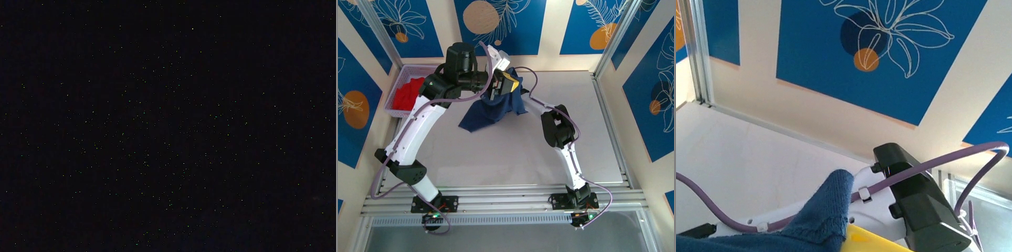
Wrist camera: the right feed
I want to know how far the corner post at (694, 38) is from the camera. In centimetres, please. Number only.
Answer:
70.3
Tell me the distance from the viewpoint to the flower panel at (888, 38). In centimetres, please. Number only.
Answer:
61.6
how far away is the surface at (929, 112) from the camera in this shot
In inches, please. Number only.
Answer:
27.5
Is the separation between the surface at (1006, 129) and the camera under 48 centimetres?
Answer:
no
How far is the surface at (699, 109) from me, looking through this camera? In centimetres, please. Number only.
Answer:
76.3
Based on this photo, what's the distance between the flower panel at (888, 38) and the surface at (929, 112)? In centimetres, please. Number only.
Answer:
21.9
